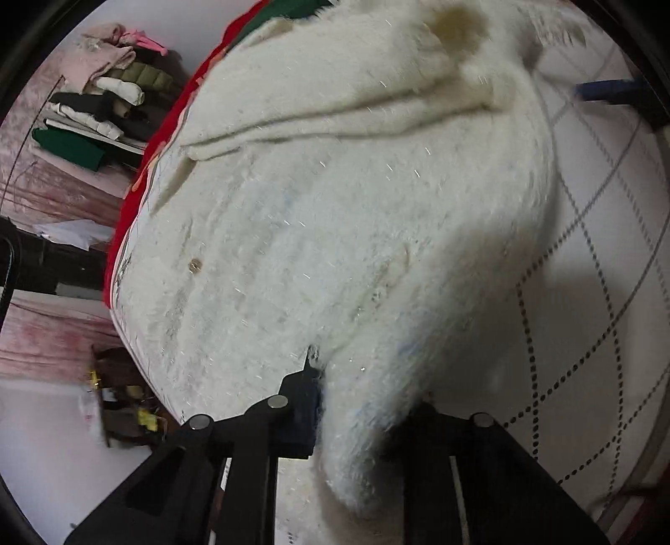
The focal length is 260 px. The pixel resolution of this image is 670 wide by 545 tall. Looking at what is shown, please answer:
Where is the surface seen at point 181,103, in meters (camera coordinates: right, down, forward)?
(-0.442, -0.487, 0.509)

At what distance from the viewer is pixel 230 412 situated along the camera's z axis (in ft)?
0.539

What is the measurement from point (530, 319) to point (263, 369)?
0.170m

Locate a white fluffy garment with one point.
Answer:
(335, 234)

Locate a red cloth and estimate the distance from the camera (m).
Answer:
(164,136), 0.499 m

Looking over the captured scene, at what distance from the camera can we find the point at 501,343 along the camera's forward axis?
0.393 feet

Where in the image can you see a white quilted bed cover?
(594,302)

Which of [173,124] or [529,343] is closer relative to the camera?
[529,343]

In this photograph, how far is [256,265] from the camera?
19.2 centimetres

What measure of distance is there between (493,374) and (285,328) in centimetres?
13.0

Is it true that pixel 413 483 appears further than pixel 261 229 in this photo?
No

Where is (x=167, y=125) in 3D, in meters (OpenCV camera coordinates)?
(-0.470, -0.416, 0.508)

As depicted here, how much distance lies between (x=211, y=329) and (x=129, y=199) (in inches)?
22.98

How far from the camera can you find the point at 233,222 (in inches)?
8.66

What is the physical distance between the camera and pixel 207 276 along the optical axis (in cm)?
22.4

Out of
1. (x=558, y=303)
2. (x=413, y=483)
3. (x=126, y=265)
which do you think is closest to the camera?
(x=413, y=483)

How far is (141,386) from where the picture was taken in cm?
95.5

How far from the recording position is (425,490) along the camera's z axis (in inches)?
1.69

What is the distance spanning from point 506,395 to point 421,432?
8.3cm

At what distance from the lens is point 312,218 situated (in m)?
0.175
